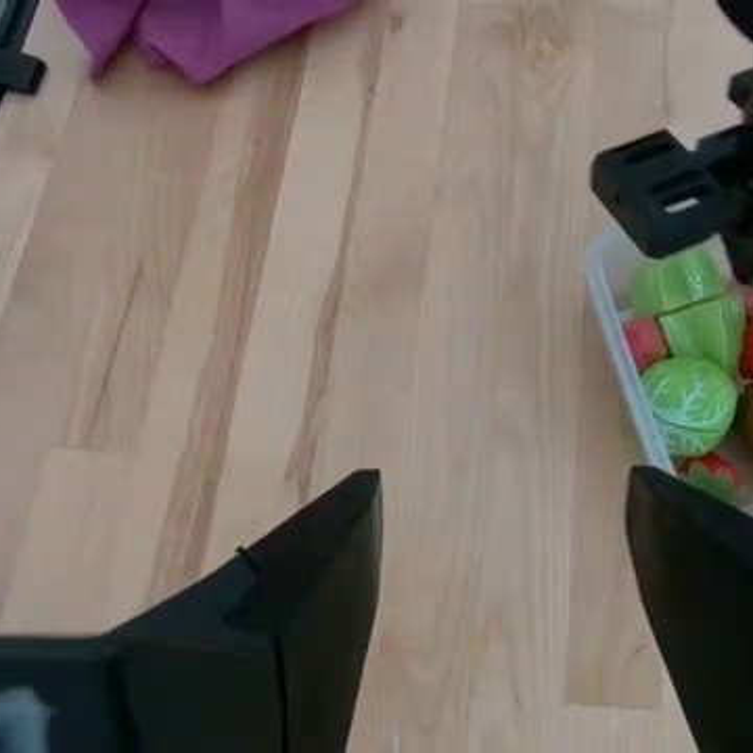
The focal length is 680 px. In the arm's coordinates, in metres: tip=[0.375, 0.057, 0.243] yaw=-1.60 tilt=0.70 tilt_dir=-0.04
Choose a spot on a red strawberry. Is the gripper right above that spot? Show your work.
Red strawberry: pixel (647, 341)
Where the gripper would land: (453, 583)
Error right in the picture ≈ 0.103 m
Error up in the picture ≈ 0.121 m
Picture right, in the arm's axes = (cos(yaw), sin(yaw)) = (cos(-1.60), sin(-1.60)) = (-0.029, -1.000)
Picture up, in the arm's axes = (-sin(yaw), cos(yaw)) = (1.000, -0.029)
Move = error right * picture right + error up * picture up = 0.103 * (-0.029, -1.000) + 0.121 * (1.000, -0.029) = (0.118, -0.107) m
Target = tip + move = (0.375, 0.057) + (0.118, -0.107) = (0.493, -0.050) m
Length of the move = sqrt(0.118^2 + (-0.107)^2) = 0.159 m
Lined up (within 0.02 m)? 0.159 >= 0.02, so no
